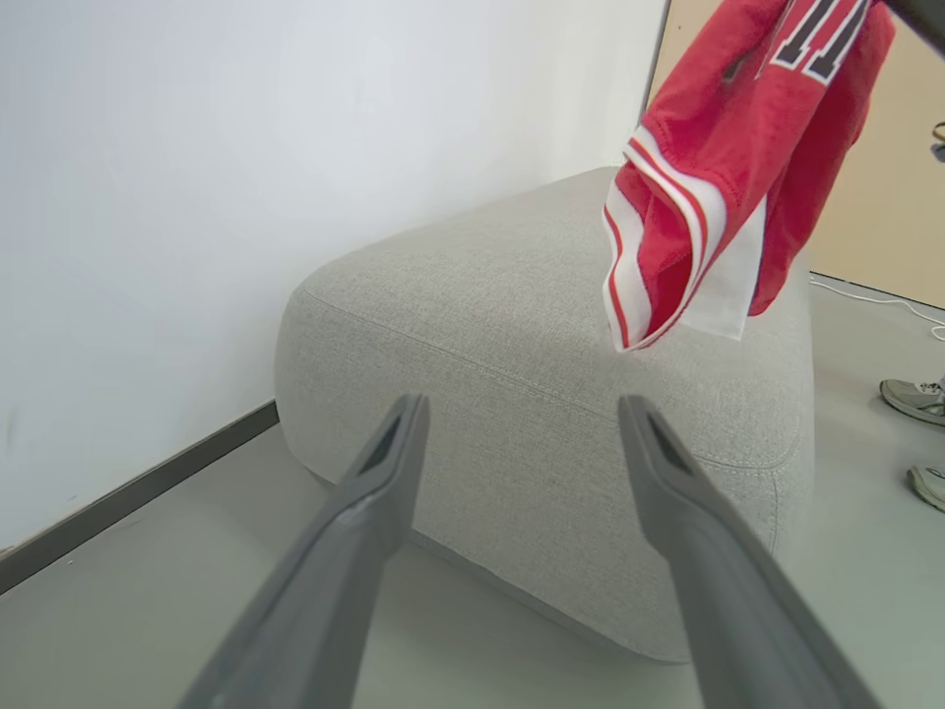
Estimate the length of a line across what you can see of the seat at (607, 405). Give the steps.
Actual size ≈ 52.4 cm
Endpoints: (333, 261), (806, 510)
Size in the image = √((806 − 333)² + (510 − 261)²) = 535 px
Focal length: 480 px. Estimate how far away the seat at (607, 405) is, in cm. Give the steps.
Depth = focal length × actual size / size in the image = 480 × 52.4 / 535 = 47.0 cm
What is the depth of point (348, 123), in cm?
69.2
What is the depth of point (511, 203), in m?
0.749
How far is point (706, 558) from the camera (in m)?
0.063
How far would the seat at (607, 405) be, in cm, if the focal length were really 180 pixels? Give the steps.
Depth = focal length × actual size / size in the image = 180 × 52.4 / 535 = 17.6 cm
